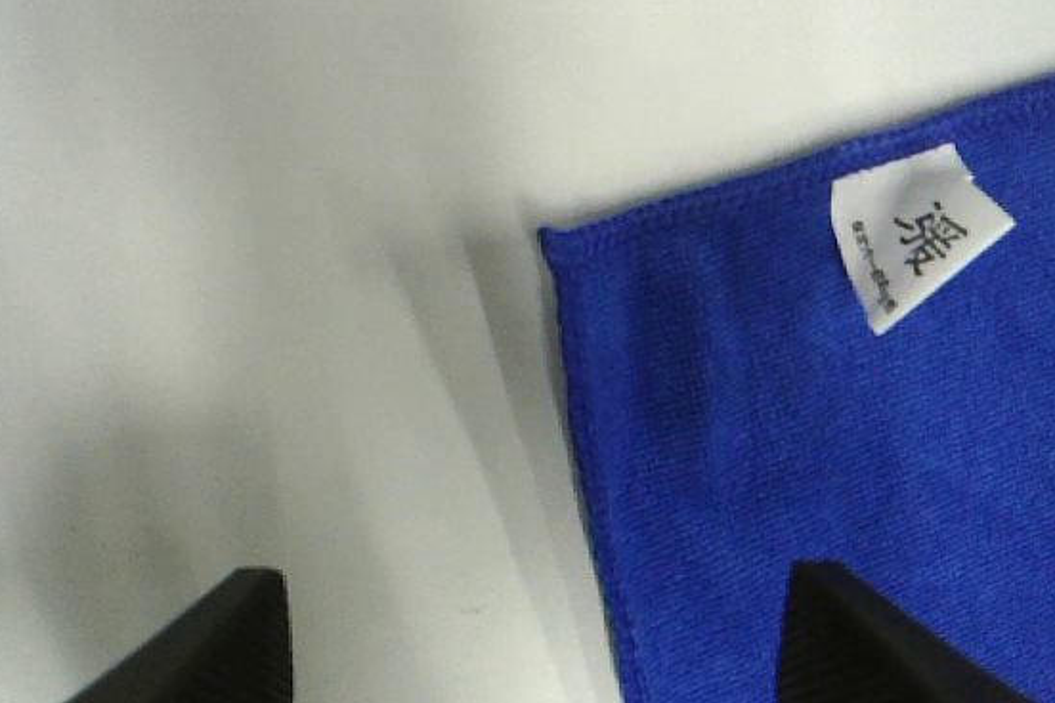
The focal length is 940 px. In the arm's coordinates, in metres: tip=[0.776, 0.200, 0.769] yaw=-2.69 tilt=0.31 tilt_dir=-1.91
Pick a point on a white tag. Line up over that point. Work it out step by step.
White tag: at (920, 232)
Spot straight below the gripper: (475, 536)
Gap right in the picture: about 0.073 m
Gap up in the picture: about 0.052 m
Picture right, in the arm's axes = (cos(yaw), sin(yaw)) = (cos(-2.69), sin(-2.69)) = (-0.900, -0.436)
Picture up, in the arm's axes = (-sin(yaw), cos(yaw)) = (0.436, -0.900)
Move = gap right * picture right + gap up * picture up = 0.073 * (-0.900, -0.436) + 0.052 * (0.436, -0.900) = (-0.043, -0.079) m
New position = tip + move = (0.776, 0.200) + (-0.043, -0.079) = (0.733, 0.121) m
Length of the move = sqrt((-0.043)^2 + (-0.079)^2) = 0.090 m
Lined up to begin with (within 0.02 m)? 0.090 >= 0.02, so no
